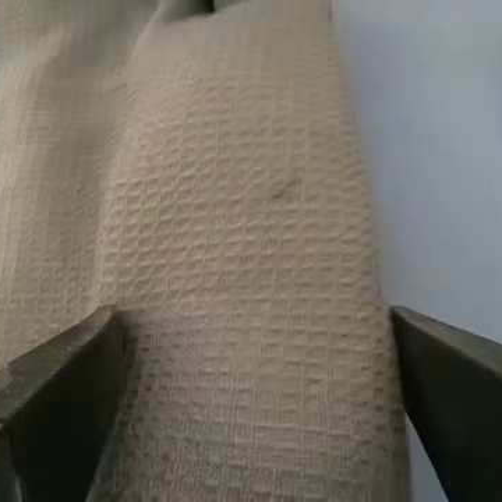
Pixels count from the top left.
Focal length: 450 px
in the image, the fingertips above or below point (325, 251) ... below
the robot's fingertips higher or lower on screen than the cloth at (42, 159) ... lower
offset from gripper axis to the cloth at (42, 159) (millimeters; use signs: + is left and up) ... (+67, +34)
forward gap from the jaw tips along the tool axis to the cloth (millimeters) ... 58
